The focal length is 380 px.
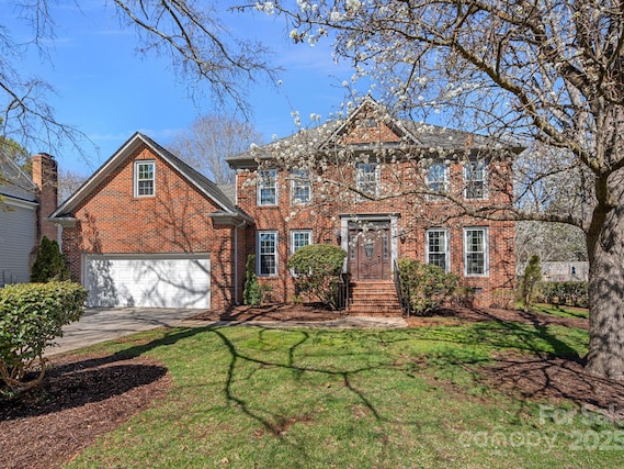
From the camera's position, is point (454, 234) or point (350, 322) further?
point (454, 234)

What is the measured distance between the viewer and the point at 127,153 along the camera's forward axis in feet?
44.5

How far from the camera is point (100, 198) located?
13.7 meters

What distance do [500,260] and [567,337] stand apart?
18.5ft

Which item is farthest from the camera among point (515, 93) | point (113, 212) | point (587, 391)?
point (113, 212)

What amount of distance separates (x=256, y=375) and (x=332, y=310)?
22.4 ft

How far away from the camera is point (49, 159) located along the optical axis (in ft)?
63.8

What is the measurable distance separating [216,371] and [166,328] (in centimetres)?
425

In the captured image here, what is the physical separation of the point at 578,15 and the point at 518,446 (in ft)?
14.2

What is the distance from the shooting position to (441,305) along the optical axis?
508 inches

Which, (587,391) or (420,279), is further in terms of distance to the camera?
(420,279)

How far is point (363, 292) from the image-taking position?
42.2ft

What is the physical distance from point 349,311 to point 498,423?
25.0 ft

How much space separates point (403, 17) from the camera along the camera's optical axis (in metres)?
4.06

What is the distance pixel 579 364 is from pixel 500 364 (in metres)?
1.25

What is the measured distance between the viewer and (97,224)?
44.4ft

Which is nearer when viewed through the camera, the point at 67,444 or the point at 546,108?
the point at 67,444

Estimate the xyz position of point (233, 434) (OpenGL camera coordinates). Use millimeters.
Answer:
(-835, -2102, -3956)

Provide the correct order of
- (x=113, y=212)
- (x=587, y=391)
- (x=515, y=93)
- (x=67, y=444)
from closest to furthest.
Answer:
(x=67, y=444), (x=515, y=93), (x=587, y=391), (x=113, y=212)

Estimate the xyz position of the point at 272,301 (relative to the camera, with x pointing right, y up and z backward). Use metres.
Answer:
(-1.52, -2.55, -14.36)

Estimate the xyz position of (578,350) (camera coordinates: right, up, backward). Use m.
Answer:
(5.04, -2.20, -7.31)

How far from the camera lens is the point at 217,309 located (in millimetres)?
12765

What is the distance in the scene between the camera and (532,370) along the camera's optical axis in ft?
20.1
